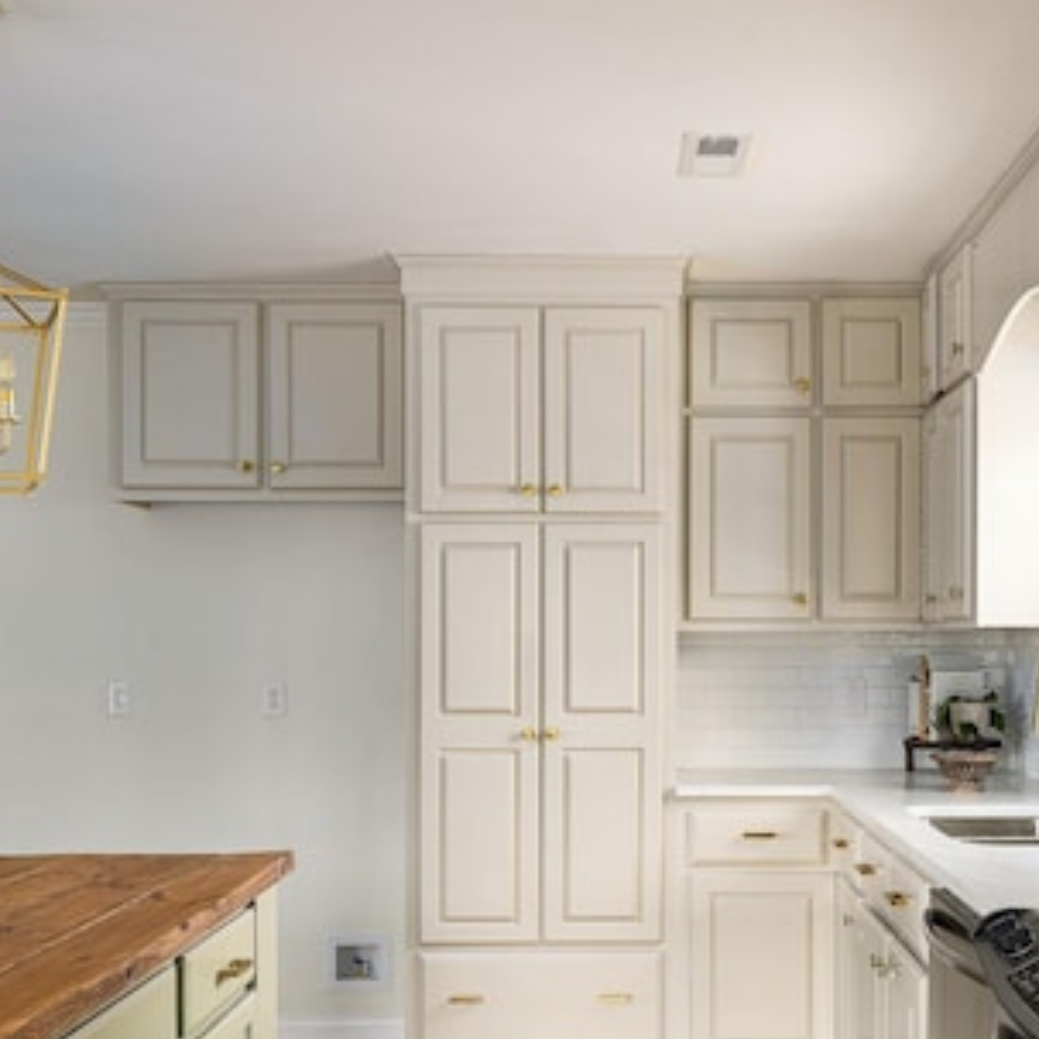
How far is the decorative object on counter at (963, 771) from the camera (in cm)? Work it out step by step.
Edge pixels: (933, 759), (1000, 759)
True size ≈ 18.5 cm
Apparent size = 1000 - 933 = 67 px
Focal length ≈ 1370 px
Distance from the camera = focal length × true size / apparent size = 1370 × 18.5 / 67 = 378.3 cm
